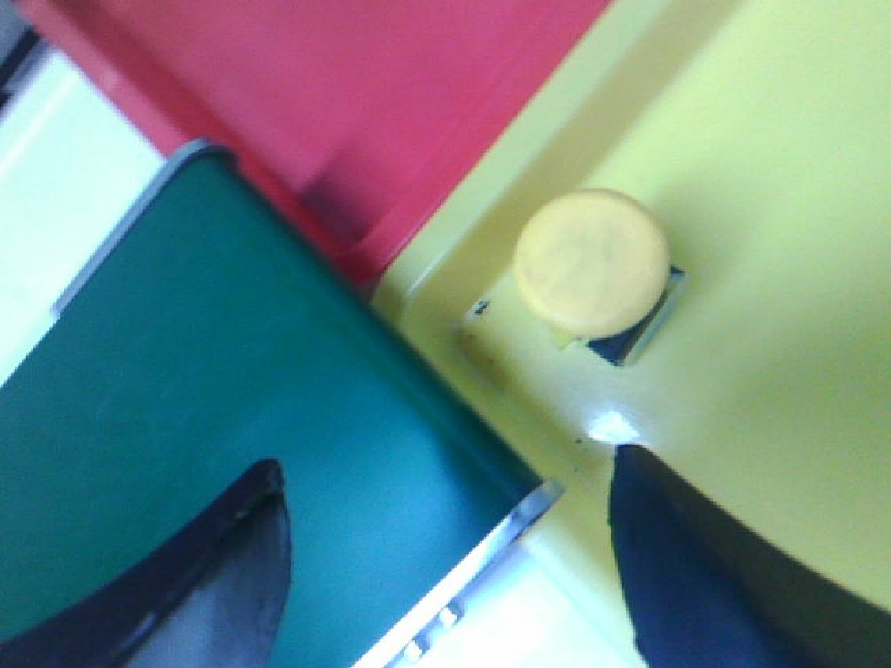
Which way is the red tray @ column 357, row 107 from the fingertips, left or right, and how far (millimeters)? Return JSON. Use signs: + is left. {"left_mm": 39}
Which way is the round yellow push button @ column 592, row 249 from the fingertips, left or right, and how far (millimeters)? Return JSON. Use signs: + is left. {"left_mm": -34}
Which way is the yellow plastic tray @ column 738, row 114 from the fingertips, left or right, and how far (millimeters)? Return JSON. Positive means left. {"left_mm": -96}
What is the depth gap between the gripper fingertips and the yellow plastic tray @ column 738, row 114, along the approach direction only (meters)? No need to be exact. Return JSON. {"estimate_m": 0.15}
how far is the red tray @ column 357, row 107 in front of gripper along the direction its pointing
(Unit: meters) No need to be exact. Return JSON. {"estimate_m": 0.20}
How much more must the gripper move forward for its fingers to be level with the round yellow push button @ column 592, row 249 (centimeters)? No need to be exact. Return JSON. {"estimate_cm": 7}
